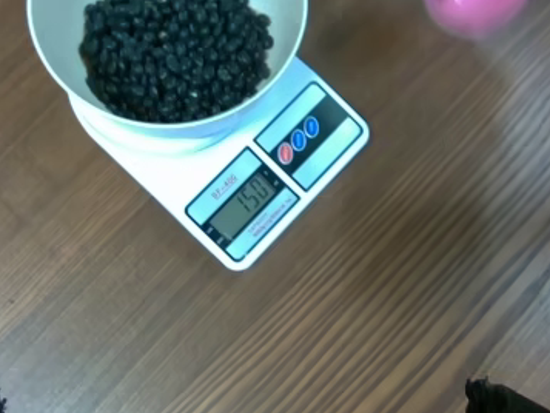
Q1. Please tell me whether the surface at column 432, row 107 or the surface at column 62, row 307 is farther from the camera.
A1. The surface at column 432, row 107.

Q2. Measure how far the surface at column 535, row 375 and the surface at column 133, row 324 are from each other. (Unit: meters)
A2. 0.299 m.

Q3. What's the range from the camera to the surface at column 133, row 324 (meters)?
A3. 0.354 m.

Q4. At what distance from the camera does the surface at column 325, row 48 appear (meters)?
A4. 0.415 m.

Q5. How far is the surface at column 432, row 107 from the surface at column 62, row 307 (meters)?
A5. 0.325 m.

Q6. How far from the surface at column 375, row 28 is the surface at column 313, row 276 (meters)?
A6. 0.212 m.

Q7. The surface at column 313, row 276 is less than 0.2 m from camera, true? Write 1 for yes and 0 for no.
A7. 0

Q8. What depth would a depth sensor at the camera report for the surface at column 535, row 375 (meters)?
A8. 0.376 m.

